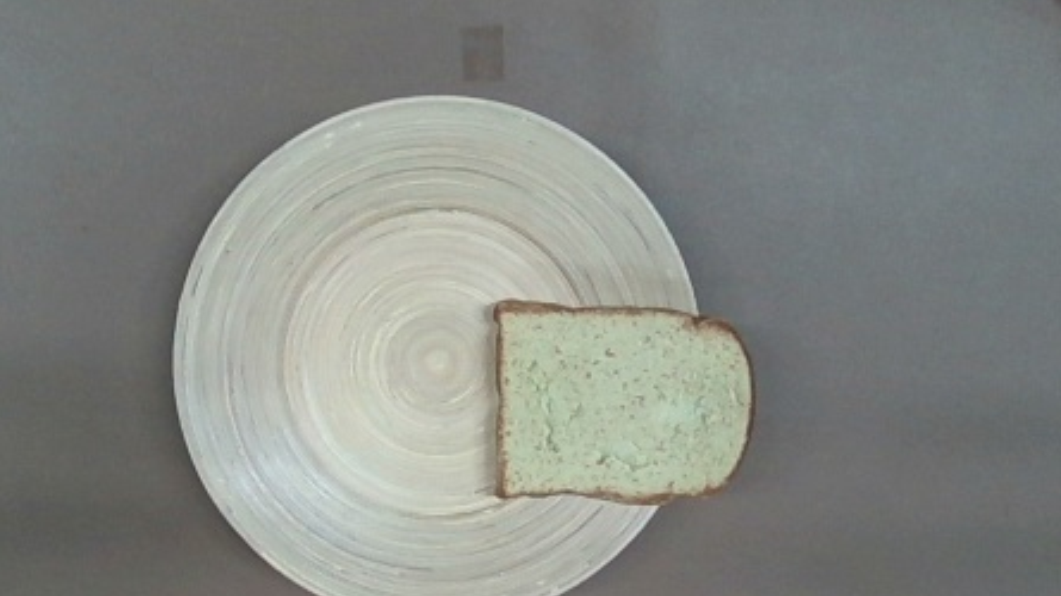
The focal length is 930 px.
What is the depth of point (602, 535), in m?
0.55
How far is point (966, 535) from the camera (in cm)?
58.7
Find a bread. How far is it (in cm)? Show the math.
Position in the image: (621, 399)
Opposite edges: (500, 398), (753, 408)
Size in pixels = sqrt((753 - 500)^2 + (408 - 398)^2) = 253 px
True size: about 13.9 cm
Distance = focal length * true size / size in pixels = 930 * 13.9 / 253 = 51.1 cm
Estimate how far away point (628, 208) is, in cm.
50.9
